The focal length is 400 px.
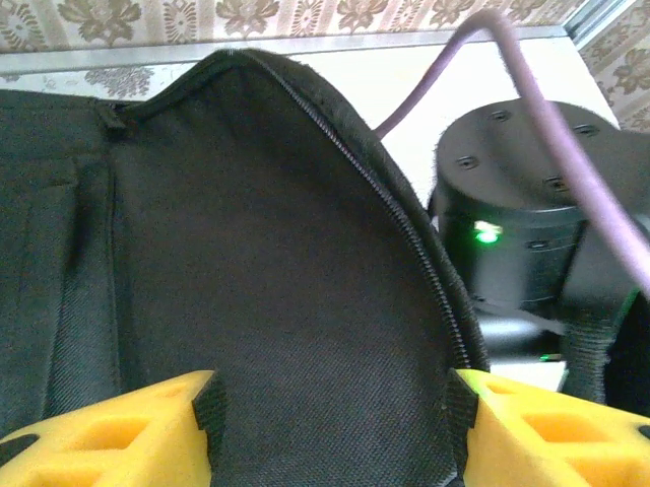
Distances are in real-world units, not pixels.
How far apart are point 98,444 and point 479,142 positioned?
0.128 meters

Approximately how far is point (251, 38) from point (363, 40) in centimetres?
14.2

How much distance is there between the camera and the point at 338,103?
0.462 feet

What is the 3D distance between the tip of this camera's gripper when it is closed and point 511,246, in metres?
0.067

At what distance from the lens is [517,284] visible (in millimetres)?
130

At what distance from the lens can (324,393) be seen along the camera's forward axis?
0.145 m

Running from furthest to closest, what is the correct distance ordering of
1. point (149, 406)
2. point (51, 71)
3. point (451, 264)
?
point (51, 71), point (451, 264), point (149, 406)

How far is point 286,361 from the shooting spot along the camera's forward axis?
0.157 m

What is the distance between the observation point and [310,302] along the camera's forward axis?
164mm

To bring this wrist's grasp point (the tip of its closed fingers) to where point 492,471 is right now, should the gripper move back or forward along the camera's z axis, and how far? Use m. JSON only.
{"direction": "back", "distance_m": 0.024}

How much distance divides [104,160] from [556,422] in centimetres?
27.3

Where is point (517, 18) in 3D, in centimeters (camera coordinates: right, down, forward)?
(28.9, -34.5, 59.9)

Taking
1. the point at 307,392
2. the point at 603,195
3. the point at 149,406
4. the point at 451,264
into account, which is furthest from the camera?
the point at 307,392

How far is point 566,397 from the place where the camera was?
2.91 inches

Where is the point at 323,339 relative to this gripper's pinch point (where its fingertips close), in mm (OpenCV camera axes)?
(-4, 3, 61)

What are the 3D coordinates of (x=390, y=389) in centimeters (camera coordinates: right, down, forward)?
(2.2, 5.0, 13.7)

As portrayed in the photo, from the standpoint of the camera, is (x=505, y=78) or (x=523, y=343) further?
(x=505, y=78)

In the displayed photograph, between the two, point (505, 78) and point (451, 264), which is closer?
point (451, 264)

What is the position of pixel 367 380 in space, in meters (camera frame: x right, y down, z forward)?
(0.014, 0.049, 0.141)

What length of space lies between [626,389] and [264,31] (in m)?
0.470

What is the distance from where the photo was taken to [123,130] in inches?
10.29

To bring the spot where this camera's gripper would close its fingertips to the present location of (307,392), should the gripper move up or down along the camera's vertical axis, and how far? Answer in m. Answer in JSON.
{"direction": "down", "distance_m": 0.021}

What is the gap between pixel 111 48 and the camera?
0.404 m

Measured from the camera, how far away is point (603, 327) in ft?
0.419

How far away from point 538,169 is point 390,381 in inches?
3.29
